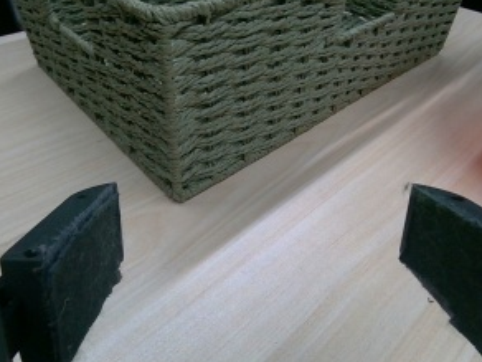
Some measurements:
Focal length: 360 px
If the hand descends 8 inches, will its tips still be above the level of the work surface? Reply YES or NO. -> NO
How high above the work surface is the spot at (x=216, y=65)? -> 3.4 inches
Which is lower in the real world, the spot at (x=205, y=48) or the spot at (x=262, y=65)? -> the spot at (x=262, y=65)
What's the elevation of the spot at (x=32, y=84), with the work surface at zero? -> 0.0 inches
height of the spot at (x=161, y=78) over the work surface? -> 3.4 inches
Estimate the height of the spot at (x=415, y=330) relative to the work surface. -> 0.0 inches
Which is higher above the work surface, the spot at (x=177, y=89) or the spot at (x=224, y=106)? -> the spot at (x=177, y=89)
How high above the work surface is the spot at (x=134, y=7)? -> 4.6 inches
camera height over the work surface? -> 7.1 inches
